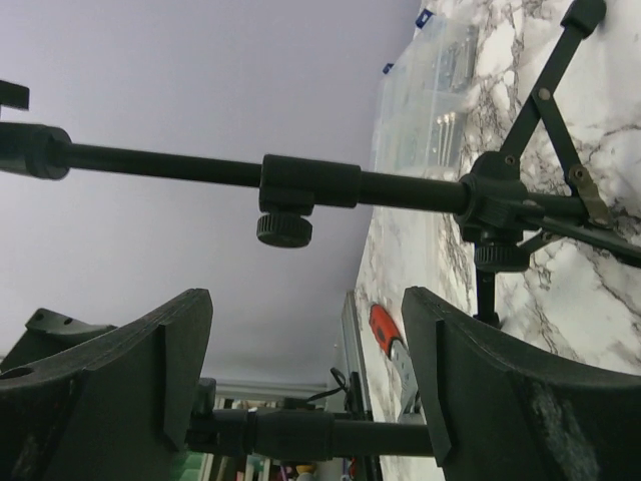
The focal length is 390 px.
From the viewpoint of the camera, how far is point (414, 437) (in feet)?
0.699

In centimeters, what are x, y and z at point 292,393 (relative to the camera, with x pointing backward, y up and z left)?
(-91.7, -35.2, 7.1)

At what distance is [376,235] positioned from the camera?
0.619m

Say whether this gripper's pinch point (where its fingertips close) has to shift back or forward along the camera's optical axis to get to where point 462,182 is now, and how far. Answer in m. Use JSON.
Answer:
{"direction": "forward", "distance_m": 0.021}

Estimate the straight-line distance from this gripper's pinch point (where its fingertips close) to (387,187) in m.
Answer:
0.056

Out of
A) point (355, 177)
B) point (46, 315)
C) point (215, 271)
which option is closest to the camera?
point (355, 177)

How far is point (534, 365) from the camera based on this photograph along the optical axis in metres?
0.072

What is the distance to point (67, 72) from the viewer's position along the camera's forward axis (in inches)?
23.10

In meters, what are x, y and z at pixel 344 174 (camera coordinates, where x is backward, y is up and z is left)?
(-0.161, 0.028, -0.009)

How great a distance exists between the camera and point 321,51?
1.889 ft

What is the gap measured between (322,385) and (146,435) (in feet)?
2.964

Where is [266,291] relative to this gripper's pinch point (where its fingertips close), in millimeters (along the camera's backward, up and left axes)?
(-650, -79, 108)

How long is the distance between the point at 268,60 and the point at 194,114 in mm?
146

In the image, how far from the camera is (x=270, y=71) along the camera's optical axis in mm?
590

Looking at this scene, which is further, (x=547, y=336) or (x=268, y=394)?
(x=268, y=394)

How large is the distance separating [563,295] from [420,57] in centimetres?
27.1

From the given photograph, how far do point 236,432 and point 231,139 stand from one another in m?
0.524

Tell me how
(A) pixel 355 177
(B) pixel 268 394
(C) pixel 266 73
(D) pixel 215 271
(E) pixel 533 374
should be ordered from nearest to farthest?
(E) pixel 533 374 → (A) pixel 355 177 → (C) pixel 266 73 → (D) pixel 215 271 → (B) pixel 268 394

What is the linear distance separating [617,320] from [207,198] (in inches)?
24.85

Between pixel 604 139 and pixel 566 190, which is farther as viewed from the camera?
pixel 566 190

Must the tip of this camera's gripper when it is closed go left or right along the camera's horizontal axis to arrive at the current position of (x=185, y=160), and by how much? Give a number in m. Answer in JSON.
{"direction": "left", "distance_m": 0.049}

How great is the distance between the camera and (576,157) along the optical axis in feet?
0.574

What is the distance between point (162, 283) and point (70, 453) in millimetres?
773

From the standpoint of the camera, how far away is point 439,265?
0.363 meters

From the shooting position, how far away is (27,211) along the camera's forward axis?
703 millimetres

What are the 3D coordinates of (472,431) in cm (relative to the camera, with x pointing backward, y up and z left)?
(-8.2, -4.0, -3.1)
